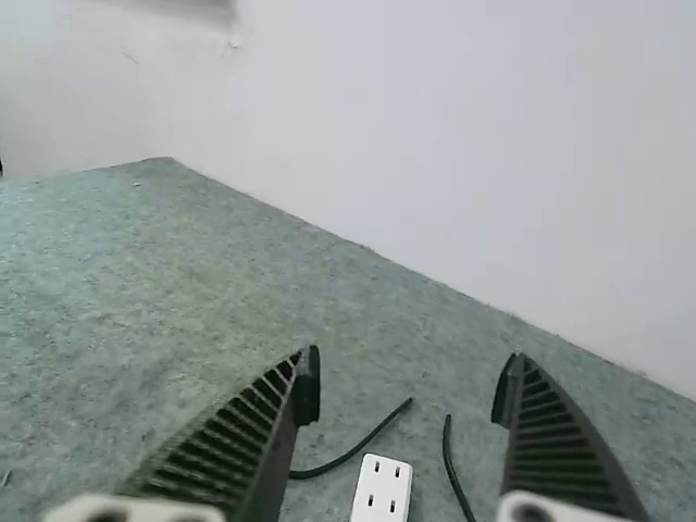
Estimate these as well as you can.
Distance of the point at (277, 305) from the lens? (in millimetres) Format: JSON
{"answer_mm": 452}
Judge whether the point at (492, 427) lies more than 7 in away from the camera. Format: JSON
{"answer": true}
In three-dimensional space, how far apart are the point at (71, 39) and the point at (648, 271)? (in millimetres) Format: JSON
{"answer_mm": 903}
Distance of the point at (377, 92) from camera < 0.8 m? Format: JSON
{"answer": true}
